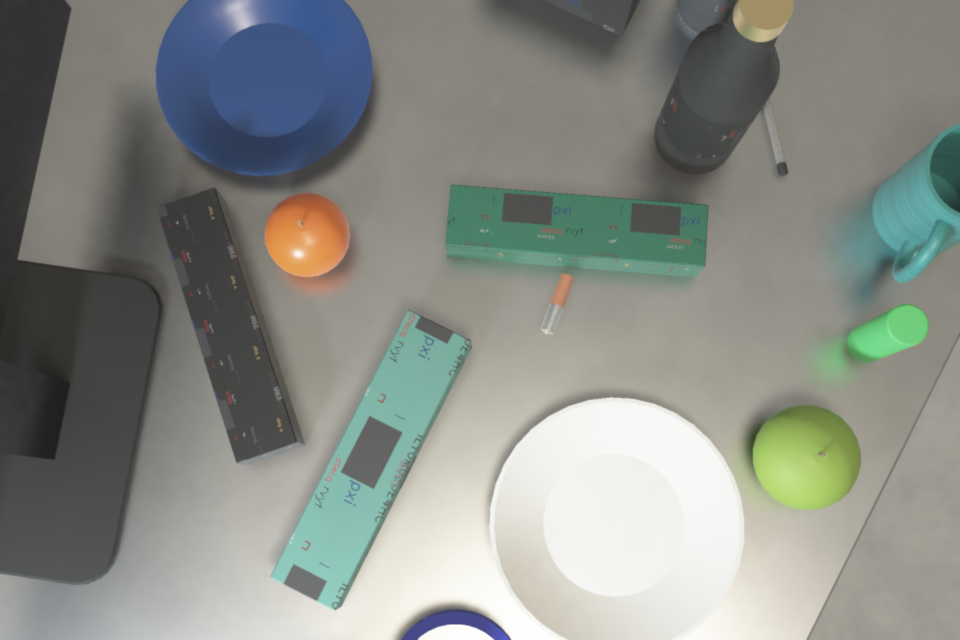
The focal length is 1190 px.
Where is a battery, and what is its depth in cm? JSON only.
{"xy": [557, 303], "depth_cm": 85.5}
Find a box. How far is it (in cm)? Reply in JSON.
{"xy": [372, 461], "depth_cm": 81.0}
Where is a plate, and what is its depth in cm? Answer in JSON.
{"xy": [616, 523], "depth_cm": 83.6}
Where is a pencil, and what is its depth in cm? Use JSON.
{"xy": [775, 138], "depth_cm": 87.8}
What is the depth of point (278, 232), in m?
0.823
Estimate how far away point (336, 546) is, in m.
0.801
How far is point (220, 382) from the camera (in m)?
0.819
